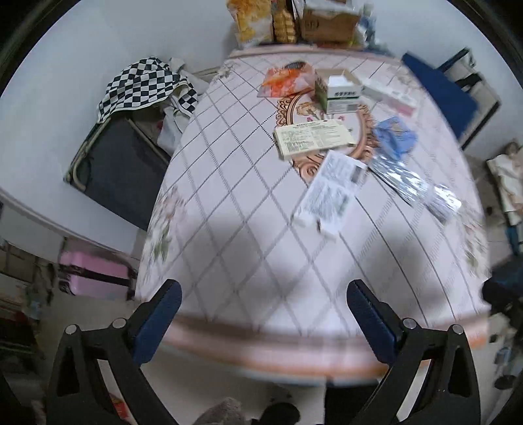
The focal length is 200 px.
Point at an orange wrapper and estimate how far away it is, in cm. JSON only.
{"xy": [288, 78], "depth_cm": 38.1}
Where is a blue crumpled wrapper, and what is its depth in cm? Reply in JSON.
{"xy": [394, 134], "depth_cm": 30.5}
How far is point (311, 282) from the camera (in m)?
0.25
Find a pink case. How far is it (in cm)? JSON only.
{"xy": [95, 274], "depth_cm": 74.3}
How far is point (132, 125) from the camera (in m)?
0.76
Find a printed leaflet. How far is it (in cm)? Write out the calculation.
Position in the image: (333, 191)
Edges: (310, 184), (349, 201)
Size in the image = √((349 - 310)² + (201 - 184)²) = 43 px
True size ≈ 6.5 cm
Distance = focal length · true size / size in the image = 200 · 6.5 / 43 = 30.2 cm
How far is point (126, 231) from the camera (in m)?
1.01
